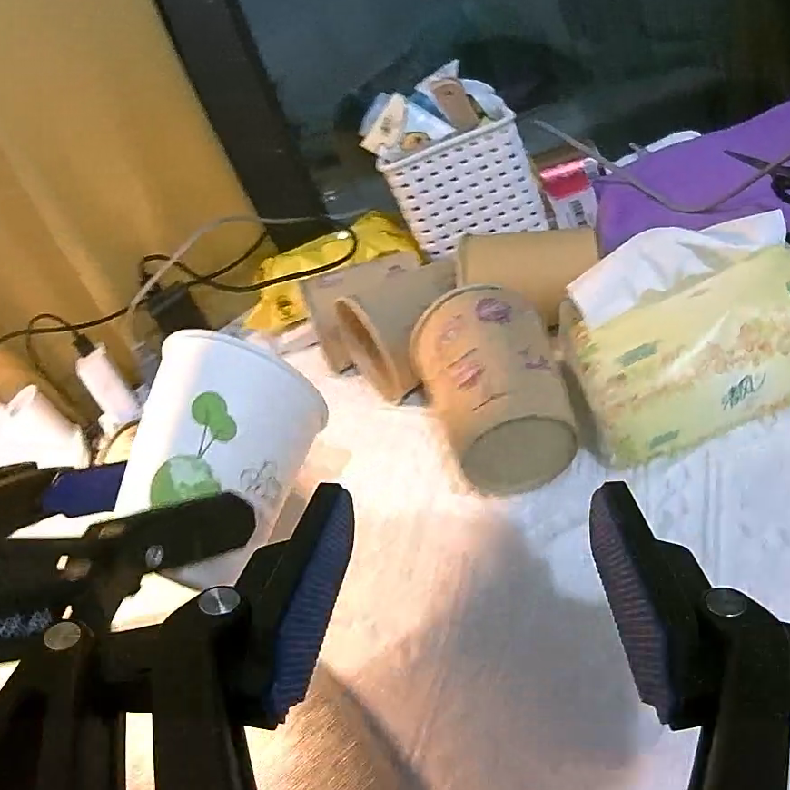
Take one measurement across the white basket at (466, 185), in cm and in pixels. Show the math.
Actual span ≈ 9.5 cm
Edge pixels: (404, 216), (531, 170)
Span in the image = √((531 − 404)² + (216 − 170)²) = 135 px
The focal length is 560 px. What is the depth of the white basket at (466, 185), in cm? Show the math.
Depth = focal length × actual span ÷ span in the image = 560 × 9.5 ÷ 135 = 39.4 cm
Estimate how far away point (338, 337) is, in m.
0.358
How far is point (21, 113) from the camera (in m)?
0.292
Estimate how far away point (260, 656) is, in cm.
6.9
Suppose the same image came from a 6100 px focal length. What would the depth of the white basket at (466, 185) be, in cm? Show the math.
Depth = focal length × actual span ÷ span in the image = 6100 × 9.5 ÷ 135 = 429.3 cm
